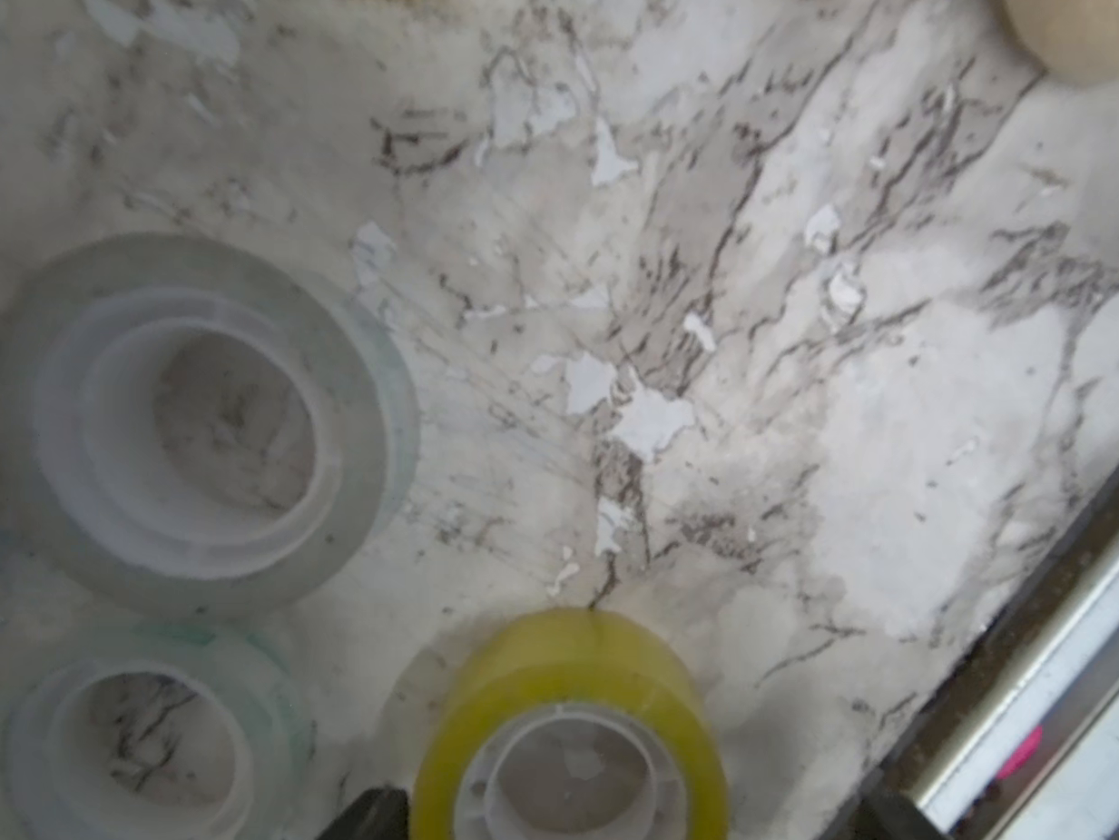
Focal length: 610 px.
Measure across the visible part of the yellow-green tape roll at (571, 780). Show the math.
Real size ≈ 4.6 cm
Edge pixels: (416, 785), (725, 785)
Size in pixels = 725 - 416 = 309 px
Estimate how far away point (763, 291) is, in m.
0.098
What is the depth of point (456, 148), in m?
0.090
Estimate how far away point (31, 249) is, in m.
0.087
